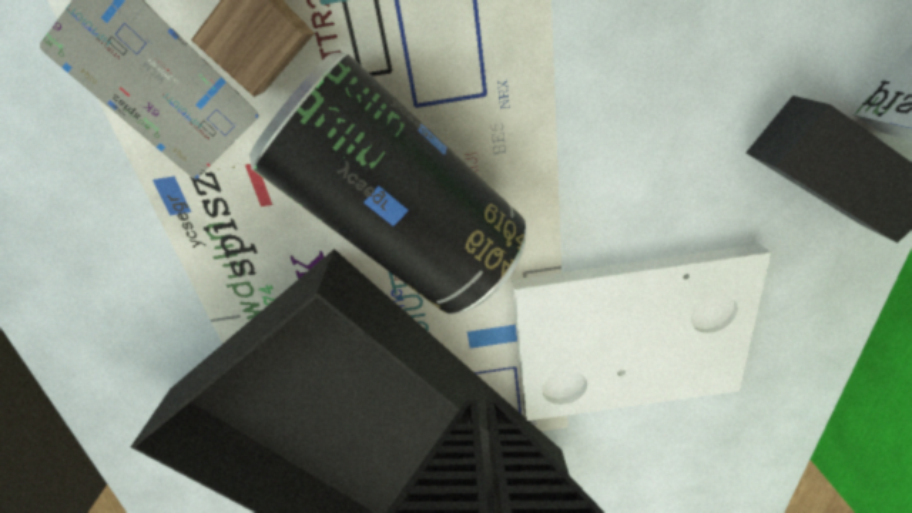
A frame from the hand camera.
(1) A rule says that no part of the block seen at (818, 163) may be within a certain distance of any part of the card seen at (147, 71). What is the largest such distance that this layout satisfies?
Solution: ~10.5 inches
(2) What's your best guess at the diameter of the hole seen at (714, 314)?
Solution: ~1.2 inches
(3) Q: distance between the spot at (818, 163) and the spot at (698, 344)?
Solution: ~5.2 inches
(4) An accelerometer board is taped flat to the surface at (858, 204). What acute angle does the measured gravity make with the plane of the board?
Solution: ~90°
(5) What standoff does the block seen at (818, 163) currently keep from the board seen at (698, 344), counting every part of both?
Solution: ~1.5 inches
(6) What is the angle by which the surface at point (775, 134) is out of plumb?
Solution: ~0°
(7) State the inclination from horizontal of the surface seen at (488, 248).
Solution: ~31°
